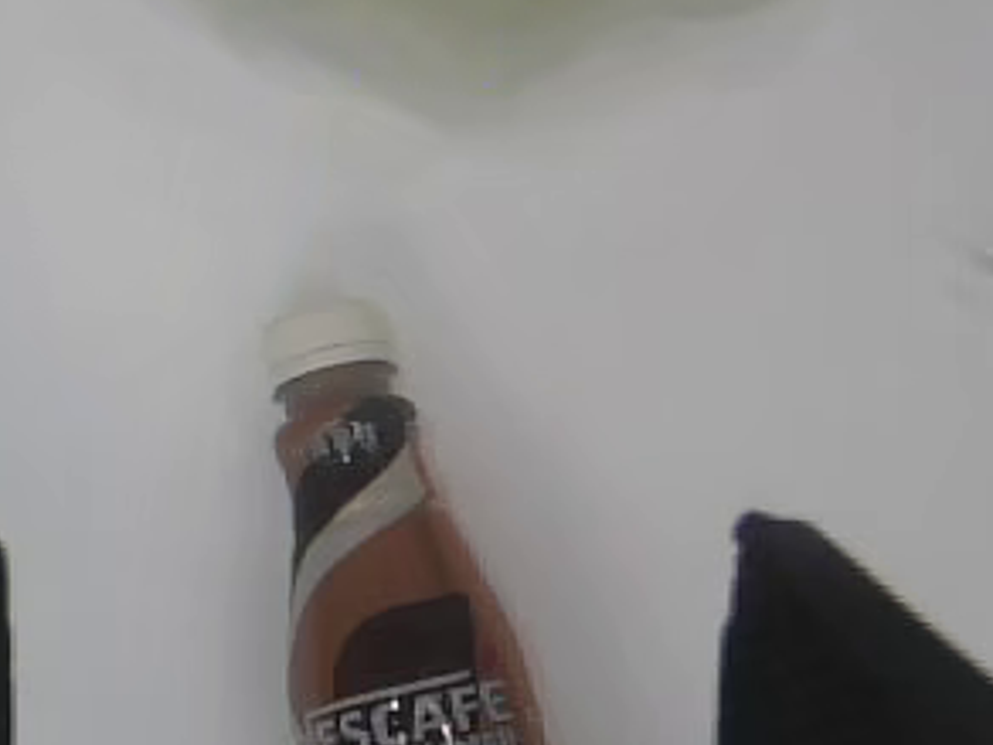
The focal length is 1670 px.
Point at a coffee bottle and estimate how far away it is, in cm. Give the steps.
Pixel: (402, 675)
Edges: (292, 685), (514, 636)
Apparent size = √((514 − 292)² + (685 − 636)²) = 227 px
True size ≈ 5.4 cm
Depth = focal length × true size ÷ apparent size = 1670 × 5.4 ÷ 227 = 39.7 cm
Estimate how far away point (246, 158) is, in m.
0.457
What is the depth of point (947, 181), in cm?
45.4
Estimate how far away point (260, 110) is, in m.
0.459
